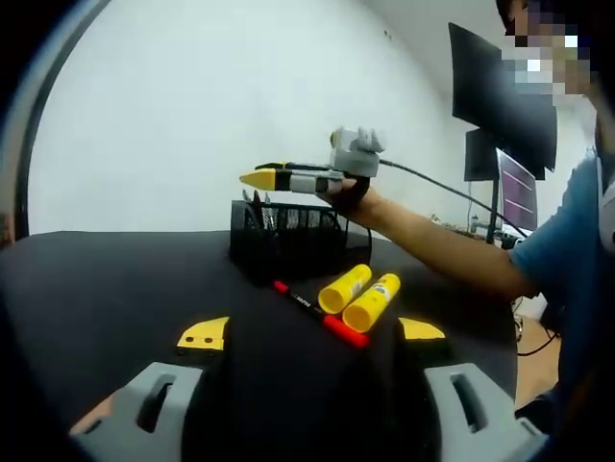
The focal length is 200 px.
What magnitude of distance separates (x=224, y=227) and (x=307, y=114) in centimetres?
51.4

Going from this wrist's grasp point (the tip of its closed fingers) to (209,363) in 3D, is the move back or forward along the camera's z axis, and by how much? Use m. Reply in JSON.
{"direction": "back", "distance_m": 0.058}

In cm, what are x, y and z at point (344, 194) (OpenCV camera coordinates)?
(4.6, -5.1, 28.2)

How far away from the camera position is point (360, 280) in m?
0.240

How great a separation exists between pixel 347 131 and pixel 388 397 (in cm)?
27.8

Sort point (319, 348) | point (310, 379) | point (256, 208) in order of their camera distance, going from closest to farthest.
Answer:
point (310, 379)
point (319, 348)
point (256, 208)

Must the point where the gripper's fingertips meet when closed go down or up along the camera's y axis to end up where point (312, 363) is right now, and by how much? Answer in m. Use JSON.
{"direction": "down", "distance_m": 0.041}

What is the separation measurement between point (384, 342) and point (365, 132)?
0.772ft

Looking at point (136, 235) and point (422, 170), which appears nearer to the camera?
point (136, 235)

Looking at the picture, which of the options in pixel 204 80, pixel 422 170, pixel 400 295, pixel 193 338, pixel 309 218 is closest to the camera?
pixel 193 338

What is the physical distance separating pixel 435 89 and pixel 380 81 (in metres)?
1.186

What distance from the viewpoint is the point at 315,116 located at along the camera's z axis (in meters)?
0.714

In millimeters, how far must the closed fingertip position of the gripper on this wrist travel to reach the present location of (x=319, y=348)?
43

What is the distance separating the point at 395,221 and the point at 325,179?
124mm

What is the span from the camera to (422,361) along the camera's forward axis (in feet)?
0.212

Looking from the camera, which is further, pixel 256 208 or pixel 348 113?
pixel 348 113

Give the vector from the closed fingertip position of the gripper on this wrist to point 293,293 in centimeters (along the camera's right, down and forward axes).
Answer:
(-1.8, 2.0, 9.9)

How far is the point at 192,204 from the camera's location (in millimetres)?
510

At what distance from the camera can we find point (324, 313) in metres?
0.179

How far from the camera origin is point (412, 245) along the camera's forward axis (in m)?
0.284

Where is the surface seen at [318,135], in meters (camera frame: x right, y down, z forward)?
(0.027, -0.375, 0.737)

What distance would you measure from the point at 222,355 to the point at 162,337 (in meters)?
0.086

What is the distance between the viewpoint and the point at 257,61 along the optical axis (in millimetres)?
515

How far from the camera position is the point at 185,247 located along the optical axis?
35.2cm

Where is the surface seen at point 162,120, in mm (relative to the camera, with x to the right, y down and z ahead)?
(-416, -308, 393)

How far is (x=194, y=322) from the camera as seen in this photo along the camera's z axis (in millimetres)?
141

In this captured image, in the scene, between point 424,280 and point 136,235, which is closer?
point 424,280
